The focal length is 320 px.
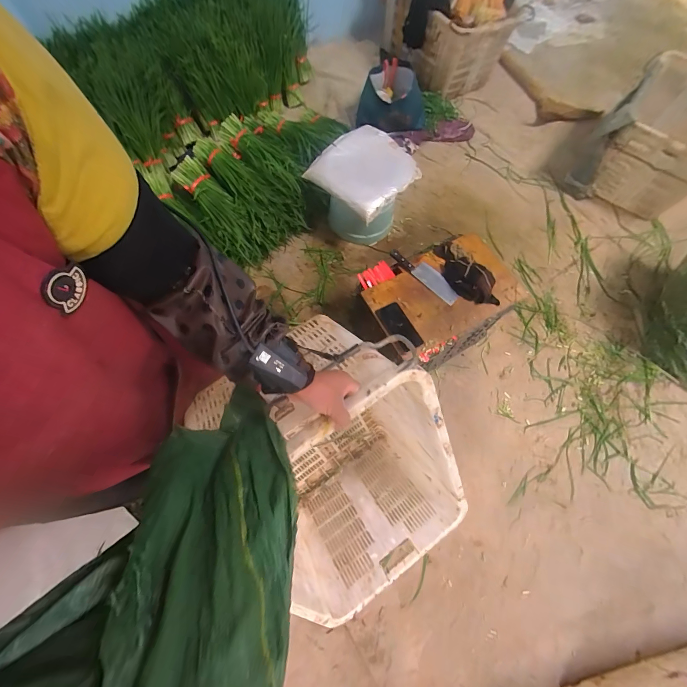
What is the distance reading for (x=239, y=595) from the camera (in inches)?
11.02

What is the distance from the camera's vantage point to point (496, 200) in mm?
1530

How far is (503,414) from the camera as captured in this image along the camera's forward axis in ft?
3.857

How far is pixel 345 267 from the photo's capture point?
4.469 ft

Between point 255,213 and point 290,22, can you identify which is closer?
point 255,213

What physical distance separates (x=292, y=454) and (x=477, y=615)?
3.138ft

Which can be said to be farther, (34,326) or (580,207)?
(580,207)

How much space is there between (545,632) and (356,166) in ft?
5.258

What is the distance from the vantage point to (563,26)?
5.909 feet

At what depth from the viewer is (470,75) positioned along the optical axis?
154.8 cm

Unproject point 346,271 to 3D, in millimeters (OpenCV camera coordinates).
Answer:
(12, -304, 1361)

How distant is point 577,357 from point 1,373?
1.532 meters

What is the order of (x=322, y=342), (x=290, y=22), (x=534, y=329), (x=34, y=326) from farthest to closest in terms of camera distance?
1. (x=290, y=22)
2. (x=534, y=329)
3. (x=322, y=342)
4. (x=34, y=326)

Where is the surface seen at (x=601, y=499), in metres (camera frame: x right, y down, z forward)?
(0.867, 0.524, 1.087)

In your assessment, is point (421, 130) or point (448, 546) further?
point (421, 130)

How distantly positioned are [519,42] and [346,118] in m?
1.042

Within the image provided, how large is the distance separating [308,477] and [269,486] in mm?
703

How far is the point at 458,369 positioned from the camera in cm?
123.4

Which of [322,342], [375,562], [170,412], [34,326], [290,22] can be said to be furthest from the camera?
[290,22]

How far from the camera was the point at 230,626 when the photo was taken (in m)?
0.258

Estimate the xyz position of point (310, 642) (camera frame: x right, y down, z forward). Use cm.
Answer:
(-9.5, 85.6, 92.4)

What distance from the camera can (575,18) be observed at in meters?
1.810

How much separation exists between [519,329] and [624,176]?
0.835 m
